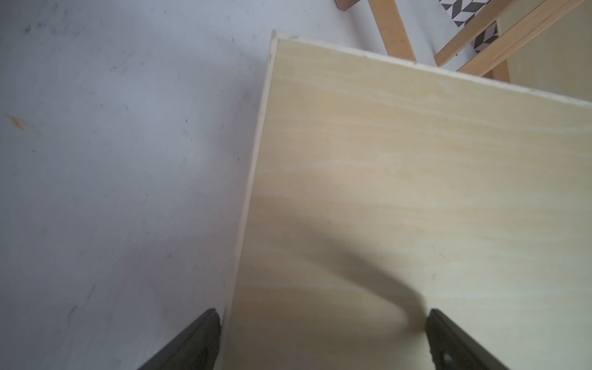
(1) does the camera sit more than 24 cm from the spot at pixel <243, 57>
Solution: nope
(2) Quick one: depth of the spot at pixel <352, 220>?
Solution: 9.4 cm
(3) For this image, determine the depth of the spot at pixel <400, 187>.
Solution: 9.7 cm
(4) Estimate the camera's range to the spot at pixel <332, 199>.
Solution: 9.4 cm
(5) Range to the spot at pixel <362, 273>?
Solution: 9.2 cm
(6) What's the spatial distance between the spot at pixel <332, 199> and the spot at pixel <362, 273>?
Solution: 3.4 cm
